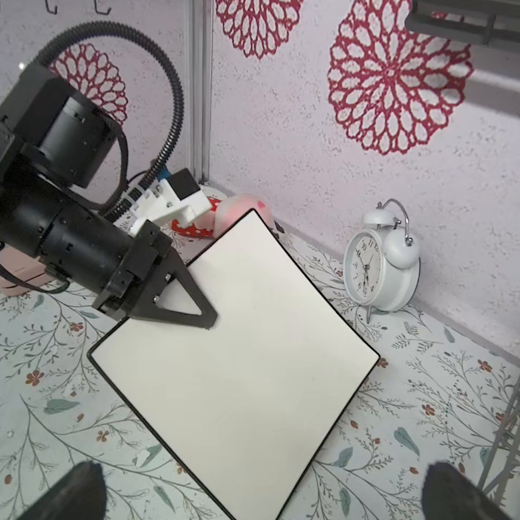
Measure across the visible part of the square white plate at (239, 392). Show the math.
Physical size ≈ 21.7 cm
Edge pixels: (170, 452), (334, 310)
Size in the image = √((334 - 170)² + (452 - 310)²) = 217 px
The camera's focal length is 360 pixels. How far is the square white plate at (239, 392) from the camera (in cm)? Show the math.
Distance from the camera = focal length · physical size / size in the image = 360 · 21.7 / 217 = 36.0 cm
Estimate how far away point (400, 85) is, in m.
0.507
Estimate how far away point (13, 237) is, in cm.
26.8
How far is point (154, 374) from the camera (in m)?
0.314
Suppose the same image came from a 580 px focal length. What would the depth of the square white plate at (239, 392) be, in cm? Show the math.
Distance from the camera = focal length · physical size / size in the image = 580 · 21.7 / 217 = 58.0 cm
